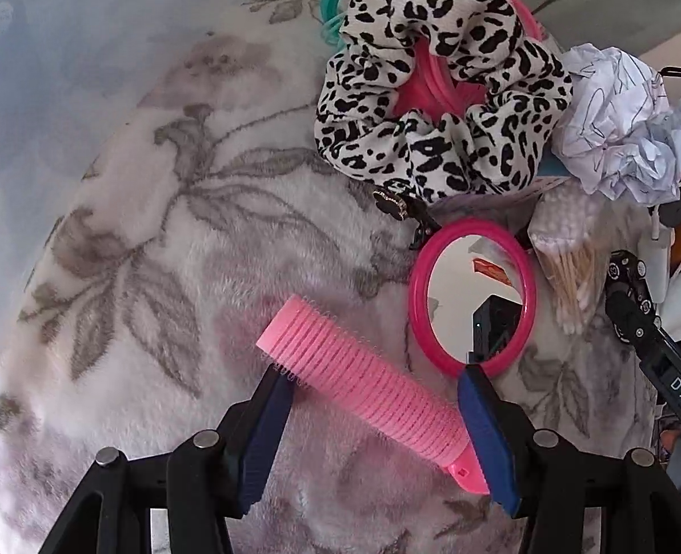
Input: distance camera the spot at pixel (489, 67)
(A) 0.088 metres (B) 0.153 metres
Output: A
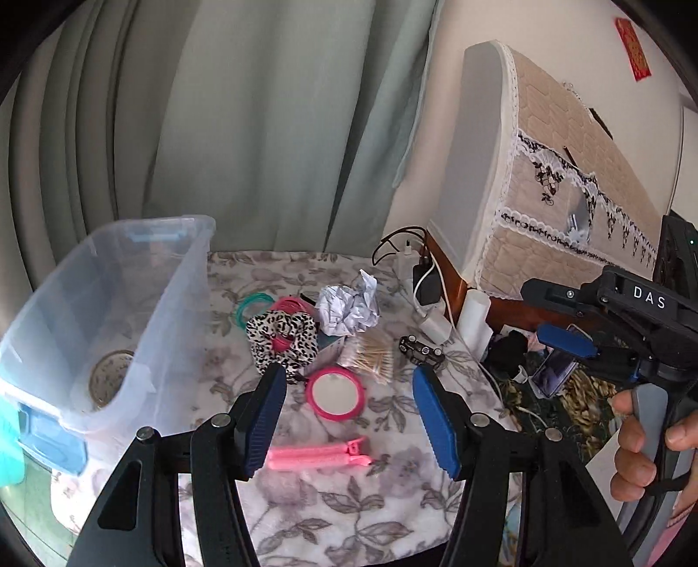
Input: distance camera the spot at pixel (173, 449)
(A) 0.131 metres (B) 0.030 metres (C) 0.063 metres (D) 0.271 metres
Output: C
